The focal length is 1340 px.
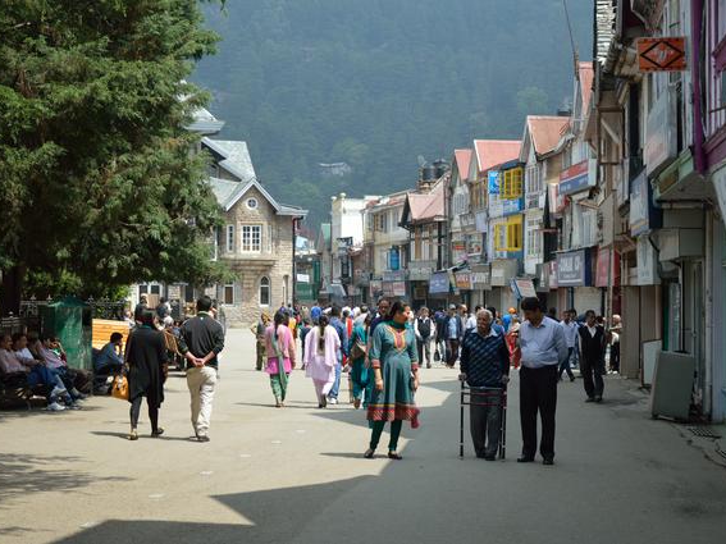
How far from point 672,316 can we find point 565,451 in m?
11.2

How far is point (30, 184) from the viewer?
1957 centimetres

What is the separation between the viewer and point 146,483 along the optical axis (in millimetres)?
12135

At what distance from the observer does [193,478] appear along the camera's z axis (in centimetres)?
1252

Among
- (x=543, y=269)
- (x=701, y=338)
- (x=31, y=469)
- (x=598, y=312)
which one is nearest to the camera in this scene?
(x=31, y=469)

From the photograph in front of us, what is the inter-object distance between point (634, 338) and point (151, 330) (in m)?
17.9

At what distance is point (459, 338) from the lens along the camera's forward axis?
40.1 m

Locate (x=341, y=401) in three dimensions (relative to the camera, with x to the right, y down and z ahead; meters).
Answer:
(-0.39, 2.34, 24.20)

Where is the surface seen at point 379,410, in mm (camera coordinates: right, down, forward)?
(178, 1480, 14306)

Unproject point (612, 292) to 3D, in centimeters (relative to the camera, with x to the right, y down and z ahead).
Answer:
(752, 62, 4031)

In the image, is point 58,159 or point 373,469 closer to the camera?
point 373,469

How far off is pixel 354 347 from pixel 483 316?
4525mm

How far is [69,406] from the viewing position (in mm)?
21638

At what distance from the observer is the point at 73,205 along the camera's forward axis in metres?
20.3

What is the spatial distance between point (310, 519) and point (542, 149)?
55747 millimetres

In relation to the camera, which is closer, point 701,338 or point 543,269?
point 701,338

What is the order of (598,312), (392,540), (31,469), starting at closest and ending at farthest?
(392,540) → (31,469) → (598,312)

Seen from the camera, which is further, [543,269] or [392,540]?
[543,269]

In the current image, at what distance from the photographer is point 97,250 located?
29.8 metres

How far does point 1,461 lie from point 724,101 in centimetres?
905

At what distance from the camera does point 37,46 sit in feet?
65.6

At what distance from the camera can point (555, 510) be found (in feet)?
35.4

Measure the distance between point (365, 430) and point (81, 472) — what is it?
5.87m
